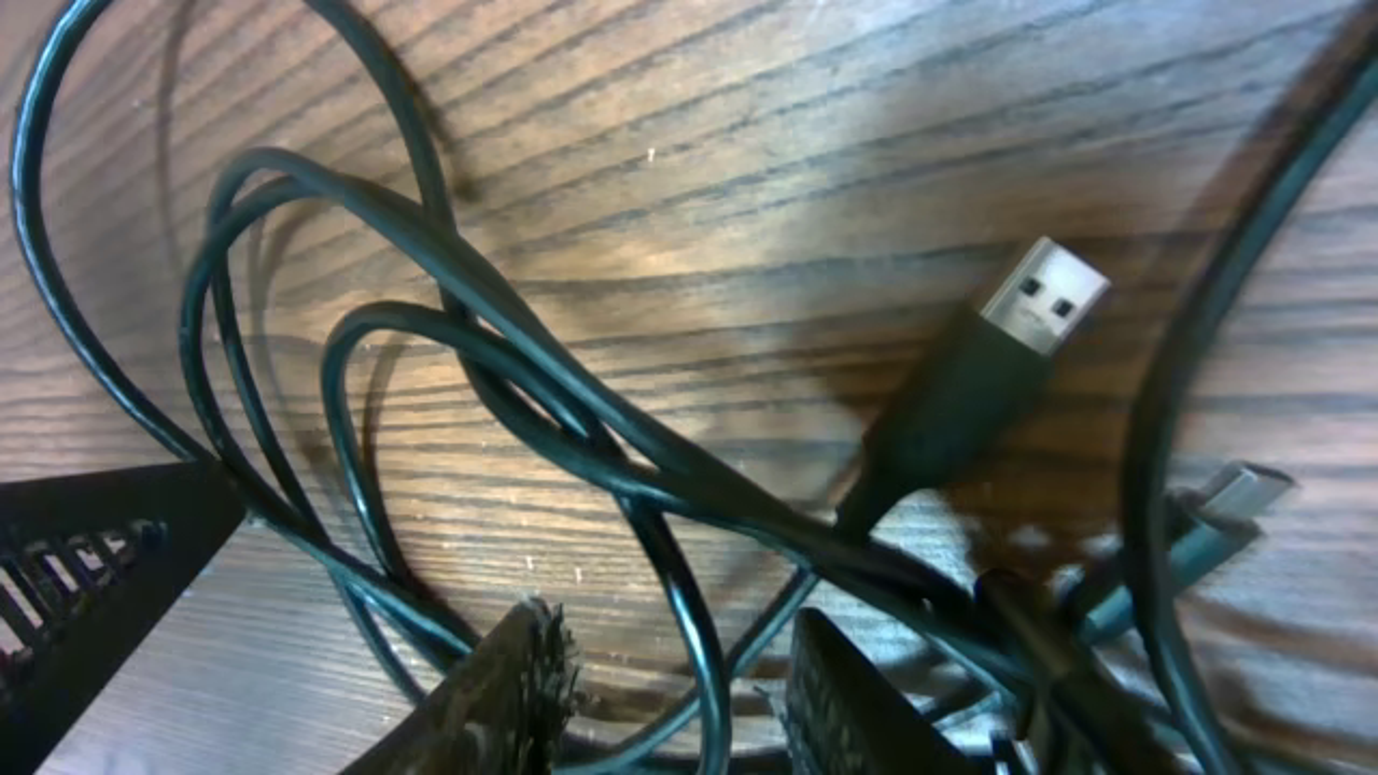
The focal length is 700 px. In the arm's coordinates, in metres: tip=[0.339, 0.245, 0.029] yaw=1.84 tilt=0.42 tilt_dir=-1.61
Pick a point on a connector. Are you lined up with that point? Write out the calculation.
Connector: pixel (978, 377)
Going straight down, the gripper lands at: (764, 518)
Error right in the picture ~ 0.033 m
Error up in the picture ~ 0.033 m
Picture right, in the arm's axes = (cos(yaw), sin(yaw)) = (cos(1.84), sin(1.84)) = (-0.266, 0.964)
Picture up, in the arm's axes = (-sin(yaw), cos(yaw)) = (-0.964, -0.266)
Move = error right * picture right + error up * picture up = 0.033 * (-0.266, 0.964) + 0.033 * (-0.964, -0.266) = (-0.041, 0.023) m
Target = tip + move = (0.339, 0.245) + (-0.041, 0.023) = (0.298, 0.268) m
Distance to move = sqrt((-0.041)**2 + 0.023**2) = 0.047 m
Lined up (within 0.02 m)? 0.047 >= 0.02, so no
